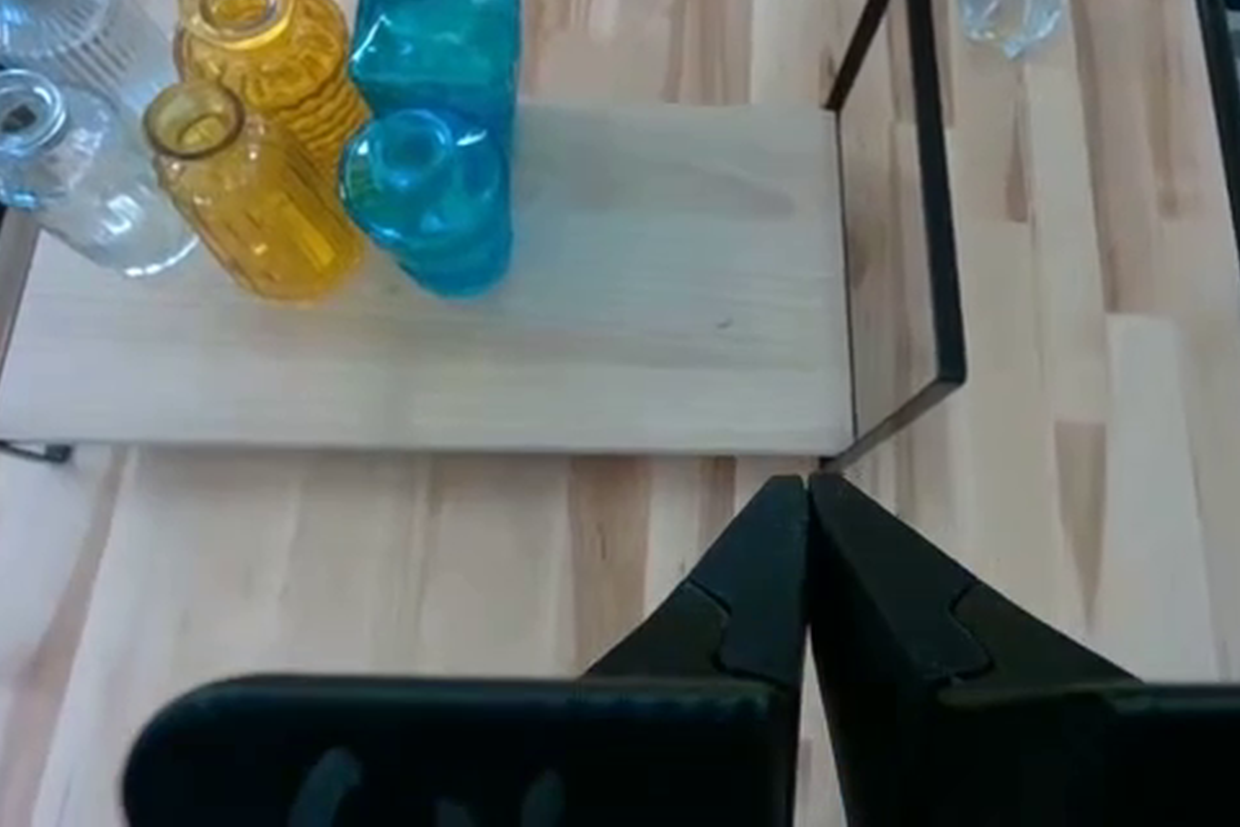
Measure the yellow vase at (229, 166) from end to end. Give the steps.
Actual size ≈ 11.2 cm
Endpoints: (167, 92), (331, 288)
Size in pixels = √((331 − 167)² + (288 − 92)²) = 256 px
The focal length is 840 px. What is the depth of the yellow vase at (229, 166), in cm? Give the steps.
Depth = focal length × actual size / size in pixels = 840 × 11.2 / 256 = 36.8 cm
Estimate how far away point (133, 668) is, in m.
0.393
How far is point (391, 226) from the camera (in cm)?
34.3
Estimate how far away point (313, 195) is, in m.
0.363
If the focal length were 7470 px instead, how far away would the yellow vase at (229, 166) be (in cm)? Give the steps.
Depth = focal length × actual size / size in pixels = 7470 × 11.2 / 256 = 326.8 cm
